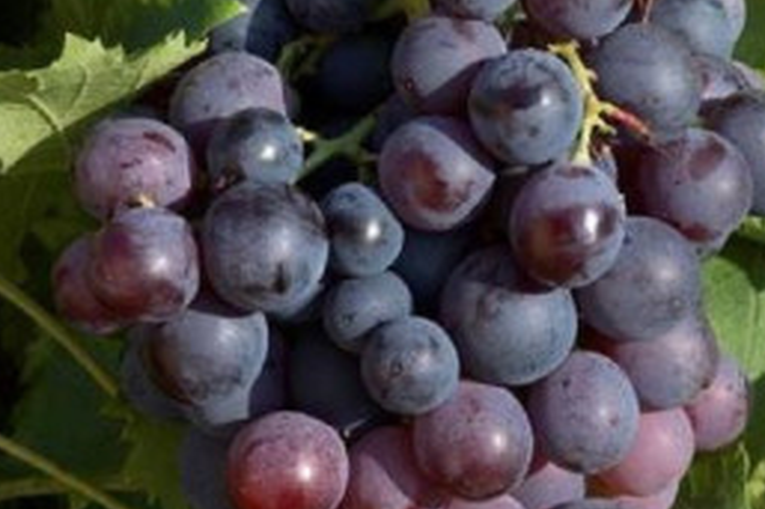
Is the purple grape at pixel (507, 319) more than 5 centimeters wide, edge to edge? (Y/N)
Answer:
N.
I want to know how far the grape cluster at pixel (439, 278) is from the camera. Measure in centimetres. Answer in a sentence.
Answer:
Along the camera's viewing axis, the grape cluster at pixel (439, 278) is 58.2 centimeters out.
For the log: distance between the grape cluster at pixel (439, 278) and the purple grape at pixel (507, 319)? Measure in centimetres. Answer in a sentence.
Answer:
The direct distance between the grape cluster at pixel (439, 278) and the purple grape at pixel (507, 319) works out to 2.1 centimeters.
